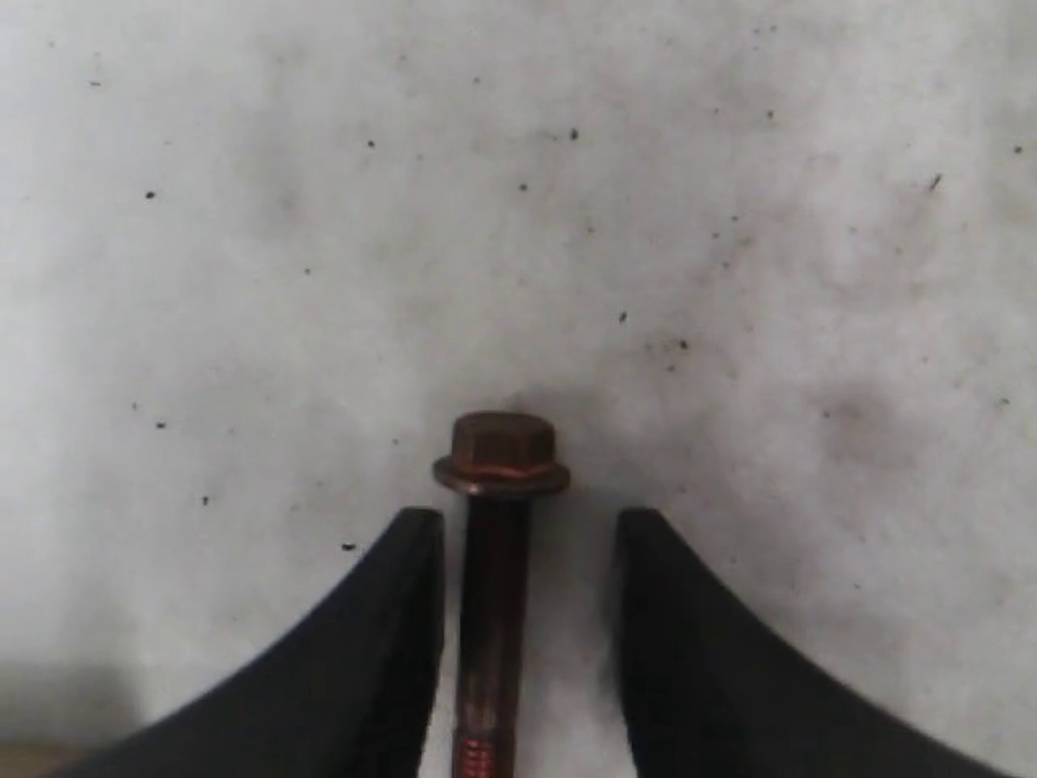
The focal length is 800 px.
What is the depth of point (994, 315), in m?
0.11
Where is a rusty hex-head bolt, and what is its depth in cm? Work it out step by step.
Location: (495, 568)
Edge pixels: (497, 413), (517, 707)
Size in the image = sqrt((517 - 497)^2 + (707 - 413)^2) = 295 px
True size: about 4.3 cm
Depth = focal length * true size / size in the image = 800 * 4.3 / 295 = 11.7 cm
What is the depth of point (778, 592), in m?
0.12
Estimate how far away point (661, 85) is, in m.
0.12
